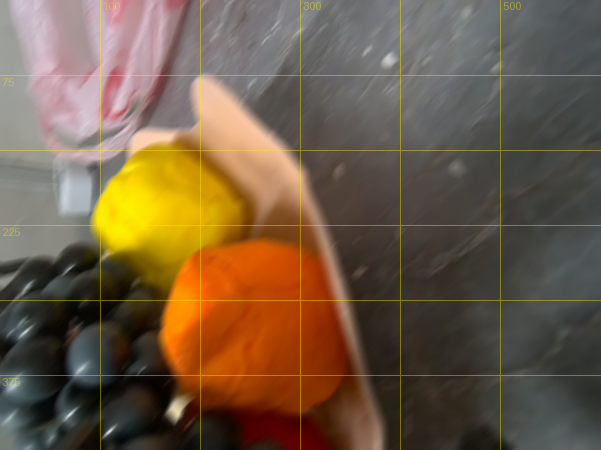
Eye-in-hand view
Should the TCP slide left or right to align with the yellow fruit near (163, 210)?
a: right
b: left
b: left
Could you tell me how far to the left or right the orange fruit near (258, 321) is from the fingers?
Left: 0.006 meters
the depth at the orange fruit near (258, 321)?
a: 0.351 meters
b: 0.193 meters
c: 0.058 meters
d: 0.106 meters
d: 0.106 meters
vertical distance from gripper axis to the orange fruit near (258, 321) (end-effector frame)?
Up: 0.017 meters
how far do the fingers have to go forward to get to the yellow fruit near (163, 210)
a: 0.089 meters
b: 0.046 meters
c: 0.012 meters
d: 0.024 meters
a: 0.089 meters
